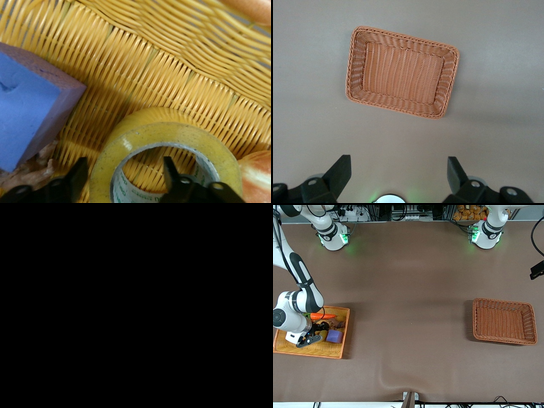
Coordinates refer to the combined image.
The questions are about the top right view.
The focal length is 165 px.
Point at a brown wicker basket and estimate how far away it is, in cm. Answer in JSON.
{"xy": [358, 81], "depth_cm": 57.9}
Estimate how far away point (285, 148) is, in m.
0.671
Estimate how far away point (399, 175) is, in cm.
68.4
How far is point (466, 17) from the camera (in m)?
0.538
